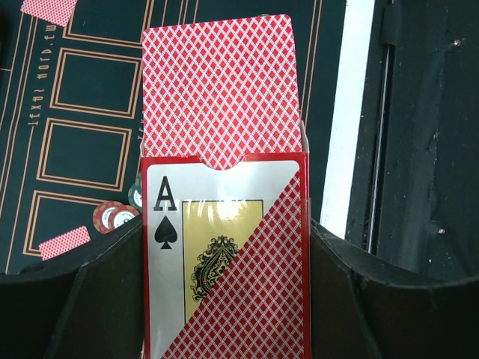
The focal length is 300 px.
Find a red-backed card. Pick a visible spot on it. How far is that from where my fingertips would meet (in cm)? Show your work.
Where the fingertips would meet: at (228, 216), depth: about 14.9 cm
Red-backed card: at (220, 80), depth: about 11.9 cm
Forward = object depth - fingertip depth = 11.9 - 14.9 = -3.0 cm
Right of the fingertips: about -0.2 cm
Down from the fingertips: about -5.9 cm
Straight-line distance = sqrt(forward^2 + right^2 + down^2) = sqrt((-3.0)^2 + (-0.2)^2 + (-5.9)^2) = 6.6 cm
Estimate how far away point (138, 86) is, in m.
0.37
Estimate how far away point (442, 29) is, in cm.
37.7
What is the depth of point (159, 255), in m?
0.11
